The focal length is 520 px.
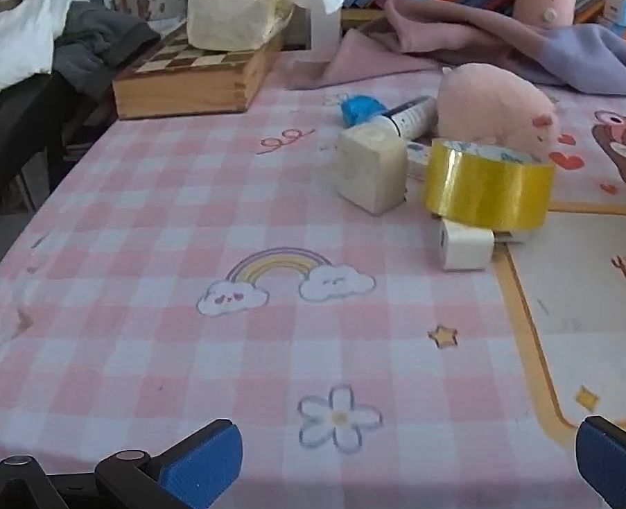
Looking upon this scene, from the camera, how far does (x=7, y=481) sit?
0.080 meters

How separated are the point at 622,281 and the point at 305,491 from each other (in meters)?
0.241

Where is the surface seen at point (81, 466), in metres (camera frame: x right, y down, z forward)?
(-0.119, 0.099, 0.223)

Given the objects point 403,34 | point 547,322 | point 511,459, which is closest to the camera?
point 511,459

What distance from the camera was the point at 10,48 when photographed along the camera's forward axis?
54.3 centimetres

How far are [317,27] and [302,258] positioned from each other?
44.5 cm

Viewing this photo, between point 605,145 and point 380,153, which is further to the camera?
point 605,145

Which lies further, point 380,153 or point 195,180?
point 195,180

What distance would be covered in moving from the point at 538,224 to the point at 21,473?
322 mm

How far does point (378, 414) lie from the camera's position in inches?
9.33

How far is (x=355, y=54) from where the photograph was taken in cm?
55.5

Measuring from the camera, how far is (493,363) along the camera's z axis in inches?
10.06

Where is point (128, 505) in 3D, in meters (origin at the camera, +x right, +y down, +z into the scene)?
(-0.033, 0.041, 0.078)

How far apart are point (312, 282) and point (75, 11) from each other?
557 millimetres

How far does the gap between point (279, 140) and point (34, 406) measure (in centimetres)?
30.4

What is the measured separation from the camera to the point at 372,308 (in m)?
0.292

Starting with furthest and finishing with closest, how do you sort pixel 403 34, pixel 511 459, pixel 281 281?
pixel 403 34 → pixel 281 281 → pixel 511 459

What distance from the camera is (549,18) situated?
59.5 cm

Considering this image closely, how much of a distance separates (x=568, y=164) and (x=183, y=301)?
0.341 metres

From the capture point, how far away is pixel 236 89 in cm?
49.6

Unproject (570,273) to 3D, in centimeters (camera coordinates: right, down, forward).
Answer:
(16.5, 1.1, 30.6)

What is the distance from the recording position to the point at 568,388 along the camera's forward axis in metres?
0.238

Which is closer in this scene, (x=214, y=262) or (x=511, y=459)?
(x=511, y=459)
